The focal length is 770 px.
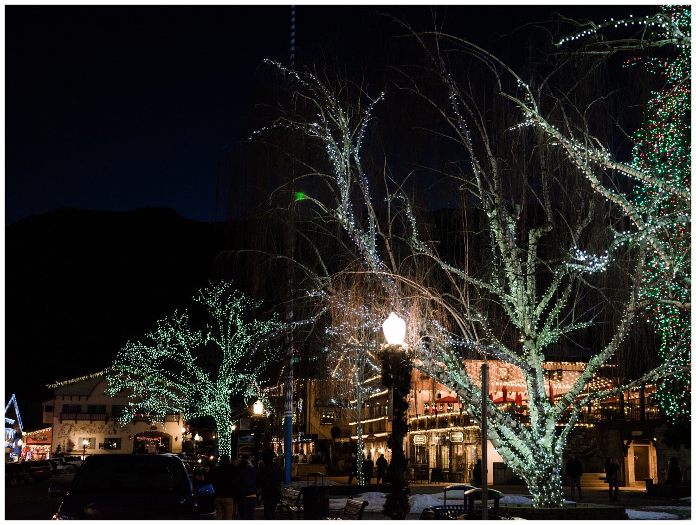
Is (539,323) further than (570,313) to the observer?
Yes

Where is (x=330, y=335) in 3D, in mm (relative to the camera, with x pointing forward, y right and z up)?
(21016, -474, -1998)

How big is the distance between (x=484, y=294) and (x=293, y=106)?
23.4 feet

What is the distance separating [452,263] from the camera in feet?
61.5

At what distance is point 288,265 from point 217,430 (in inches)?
1170

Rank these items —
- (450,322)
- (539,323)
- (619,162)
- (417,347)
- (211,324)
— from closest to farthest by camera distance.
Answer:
1. (619,162)
2. (417,347)
3. (450,322)
4. (539,323)
5. (211,324)

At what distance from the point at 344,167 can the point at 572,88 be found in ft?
16.1

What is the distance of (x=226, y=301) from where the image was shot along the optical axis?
161 feet

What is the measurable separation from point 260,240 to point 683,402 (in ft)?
47.5

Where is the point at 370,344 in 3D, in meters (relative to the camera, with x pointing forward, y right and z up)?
(23.12, 0.69, -2.45)

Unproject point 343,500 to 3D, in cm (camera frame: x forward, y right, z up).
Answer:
(2497, -14, -771)

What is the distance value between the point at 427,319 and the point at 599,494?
62.6ft

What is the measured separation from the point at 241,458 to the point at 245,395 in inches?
1198

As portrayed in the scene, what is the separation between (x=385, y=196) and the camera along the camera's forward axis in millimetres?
16453

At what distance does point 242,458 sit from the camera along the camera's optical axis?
577 inches

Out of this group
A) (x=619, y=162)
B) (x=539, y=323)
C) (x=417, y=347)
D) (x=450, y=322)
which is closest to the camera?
(x=619, y=162)

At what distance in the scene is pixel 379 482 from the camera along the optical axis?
1693 inches

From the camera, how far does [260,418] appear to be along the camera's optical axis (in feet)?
156

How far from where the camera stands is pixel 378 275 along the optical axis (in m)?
16.3

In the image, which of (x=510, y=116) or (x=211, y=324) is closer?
(x=510, y=116)

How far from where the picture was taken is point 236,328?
47.9 metres

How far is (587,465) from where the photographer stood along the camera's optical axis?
42.5 m

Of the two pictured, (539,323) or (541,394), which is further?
(539,323)
